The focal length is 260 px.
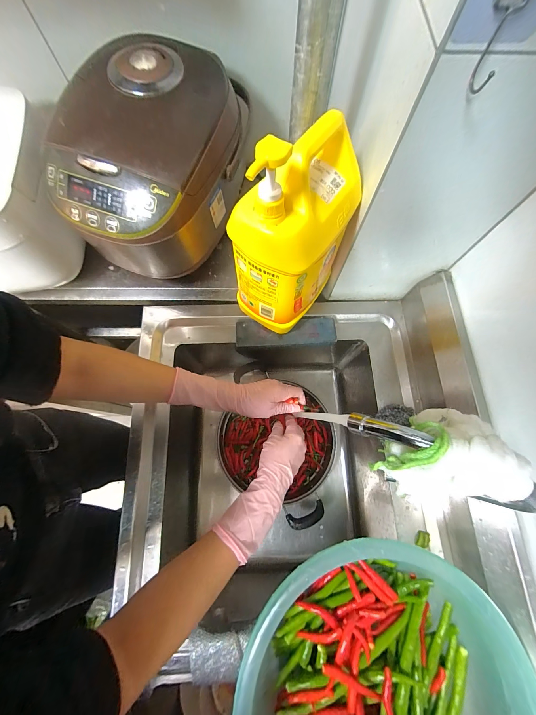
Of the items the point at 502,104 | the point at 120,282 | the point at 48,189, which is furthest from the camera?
the point at 120,282

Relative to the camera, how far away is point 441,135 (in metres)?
0.267

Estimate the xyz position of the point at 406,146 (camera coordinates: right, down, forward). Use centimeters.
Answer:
(14.8, -22.5, 27.8)

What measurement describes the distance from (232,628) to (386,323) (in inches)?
24.20

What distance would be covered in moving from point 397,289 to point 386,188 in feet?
0.878

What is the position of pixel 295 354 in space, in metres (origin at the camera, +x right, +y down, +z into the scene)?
(0.077, -0.009, 0.733)

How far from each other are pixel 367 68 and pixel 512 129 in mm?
230

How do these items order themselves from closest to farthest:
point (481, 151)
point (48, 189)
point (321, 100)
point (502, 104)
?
1. point (502, 104)
2. point (481, 151)
3. point (321, 100)
4. point (48, 189)

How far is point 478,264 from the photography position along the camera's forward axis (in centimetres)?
58.5

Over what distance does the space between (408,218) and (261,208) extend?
0.229 meters

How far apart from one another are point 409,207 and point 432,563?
473 mm

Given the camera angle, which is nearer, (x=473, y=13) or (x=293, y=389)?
(x=473, y=13)

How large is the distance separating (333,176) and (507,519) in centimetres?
53.9

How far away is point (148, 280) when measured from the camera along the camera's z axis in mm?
565

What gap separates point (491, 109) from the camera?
245 mm

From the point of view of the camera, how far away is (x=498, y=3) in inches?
7.25

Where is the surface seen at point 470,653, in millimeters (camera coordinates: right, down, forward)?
(296, 433, 381)

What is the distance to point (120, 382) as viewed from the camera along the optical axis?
0.334 metres

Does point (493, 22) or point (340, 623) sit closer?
point (493, 22)

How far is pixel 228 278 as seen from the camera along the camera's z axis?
572mm

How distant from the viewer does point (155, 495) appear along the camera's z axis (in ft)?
1.523

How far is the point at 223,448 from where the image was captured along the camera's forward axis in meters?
0.702

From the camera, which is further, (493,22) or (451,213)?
(451,213)
